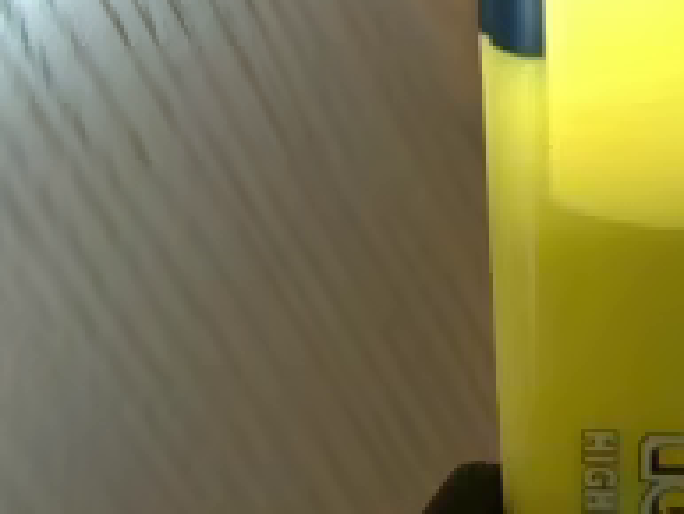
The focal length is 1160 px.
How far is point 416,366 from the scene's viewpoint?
150mm

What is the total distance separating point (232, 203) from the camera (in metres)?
0.143

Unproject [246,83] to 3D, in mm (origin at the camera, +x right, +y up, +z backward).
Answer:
(-10, 20, -136)

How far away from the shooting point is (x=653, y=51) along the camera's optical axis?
2.52 inches

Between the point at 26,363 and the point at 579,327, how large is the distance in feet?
0.324

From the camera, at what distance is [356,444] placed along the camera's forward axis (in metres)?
0.157

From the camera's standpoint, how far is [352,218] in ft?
0.466

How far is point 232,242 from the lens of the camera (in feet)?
0.478

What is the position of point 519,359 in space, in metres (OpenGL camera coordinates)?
(0.012, -0.007, -0.076)

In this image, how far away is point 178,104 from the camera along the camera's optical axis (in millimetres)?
138

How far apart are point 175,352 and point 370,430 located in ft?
0.085

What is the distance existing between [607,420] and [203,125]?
0.076 metres

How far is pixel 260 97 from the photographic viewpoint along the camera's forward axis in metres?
0.136

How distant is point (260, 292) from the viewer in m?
0.148

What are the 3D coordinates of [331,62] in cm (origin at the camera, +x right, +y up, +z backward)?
(-0.1, 2.2, -13.3)

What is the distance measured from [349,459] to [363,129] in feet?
0.151

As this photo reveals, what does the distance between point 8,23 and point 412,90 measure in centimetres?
4.4
